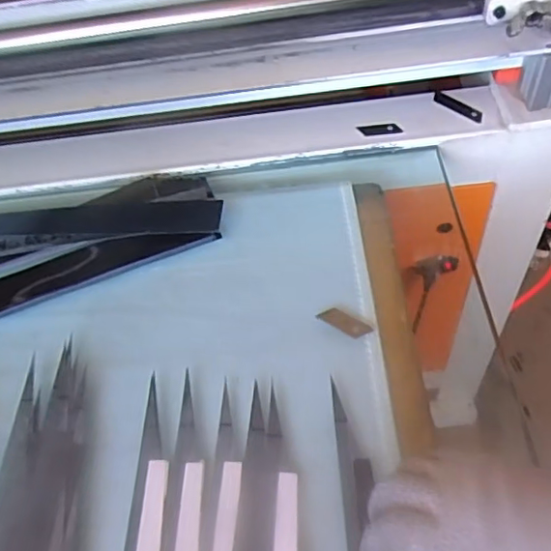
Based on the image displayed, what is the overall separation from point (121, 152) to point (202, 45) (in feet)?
0.603

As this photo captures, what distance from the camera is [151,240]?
58.6 cm

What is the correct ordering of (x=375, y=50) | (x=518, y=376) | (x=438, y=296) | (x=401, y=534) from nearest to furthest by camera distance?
(x=401, y=534) → (x=375, y=50) → (x=438, y=296) → (x=518, y=376)

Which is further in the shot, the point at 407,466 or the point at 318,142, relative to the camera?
the point at 318,142

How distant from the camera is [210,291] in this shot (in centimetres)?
56.0

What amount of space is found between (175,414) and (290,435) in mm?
97

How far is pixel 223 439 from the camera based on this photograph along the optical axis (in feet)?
1.501

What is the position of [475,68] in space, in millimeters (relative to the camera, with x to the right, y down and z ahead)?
(205, -213, 589)

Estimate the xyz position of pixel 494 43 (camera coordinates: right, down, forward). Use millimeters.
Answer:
(201, -213, 526)

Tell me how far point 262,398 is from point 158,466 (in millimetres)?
98

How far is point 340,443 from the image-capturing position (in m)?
0.448

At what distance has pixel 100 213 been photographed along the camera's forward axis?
615 mm

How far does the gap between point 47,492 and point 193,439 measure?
0.395 feet

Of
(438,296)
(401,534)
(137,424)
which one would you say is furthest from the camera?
(438,296)

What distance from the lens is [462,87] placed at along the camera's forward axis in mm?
659

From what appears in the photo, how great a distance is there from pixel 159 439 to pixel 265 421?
87 millimetres

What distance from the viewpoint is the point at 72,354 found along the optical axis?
0.532m

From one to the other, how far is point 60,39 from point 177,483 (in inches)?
16.39

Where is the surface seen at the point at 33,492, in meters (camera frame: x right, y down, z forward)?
(-0.191, 0.171, 0.451)

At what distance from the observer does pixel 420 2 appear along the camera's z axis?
0.516m

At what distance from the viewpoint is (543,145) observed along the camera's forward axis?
636 millimetres

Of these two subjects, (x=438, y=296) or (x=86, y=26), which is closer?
(x=86, y=26)

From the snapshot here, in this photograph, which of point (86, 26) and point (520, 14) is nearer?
point (520, 14)
